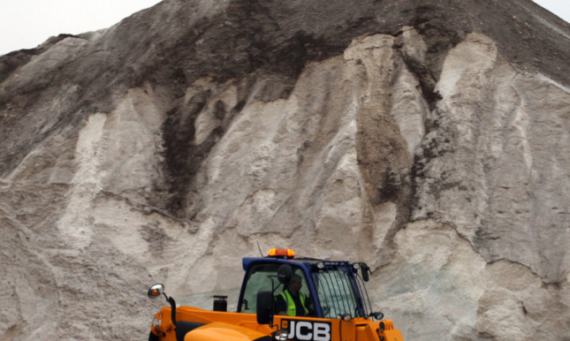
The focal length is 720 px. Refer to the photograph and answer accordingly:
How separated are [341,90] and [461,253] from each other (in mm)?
5174

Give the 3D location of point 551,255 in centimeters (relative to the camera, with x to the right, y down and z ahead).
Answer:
(426, 136, 1140)

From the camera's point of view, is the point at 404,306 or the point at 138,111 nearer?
the point at 404,306

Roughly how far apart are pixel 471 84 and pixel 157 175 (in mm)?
6702

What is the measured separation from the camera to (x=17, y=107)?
62.4 ft

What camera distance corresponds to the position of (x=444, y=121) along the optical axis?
14.0m

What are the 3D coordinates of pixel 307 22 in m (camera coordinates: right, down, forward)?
(0.58, -3.69, 18.10)

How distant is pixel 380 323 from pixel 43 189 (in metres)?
8.91

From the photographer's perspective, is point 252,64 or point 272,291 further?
point 252,64

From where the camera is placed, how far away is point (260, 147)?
48.8 ft

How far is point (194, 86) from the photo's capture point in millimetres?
17229

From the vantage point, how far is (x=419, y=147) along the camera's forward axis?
13.8 metres

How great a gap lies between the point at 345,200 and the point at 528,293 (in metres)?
3.61

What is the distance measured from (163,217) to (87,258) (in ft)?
5.67

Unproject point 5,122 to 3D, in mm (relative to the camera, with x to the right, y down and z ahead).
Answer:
(-7077, -1216, 18463)

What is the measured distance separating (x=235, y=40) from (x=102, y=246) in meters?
7.30

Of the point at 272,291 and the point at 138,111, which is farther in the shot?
the point at 138,111

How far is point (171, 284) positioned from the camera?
1277 centimetres

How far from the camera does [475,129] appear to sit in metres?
13.7

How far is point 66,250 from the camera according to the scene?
42.2ft

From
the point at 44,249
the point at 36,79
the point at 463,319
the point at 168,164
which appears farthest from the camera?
the point at 36,79

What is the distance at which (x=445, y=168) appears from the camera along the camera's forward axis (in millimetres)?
13107

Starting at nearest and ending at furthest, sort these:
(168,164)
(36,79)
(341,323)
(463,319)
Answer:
(341,323), (463,319), (168,164), (36,79)
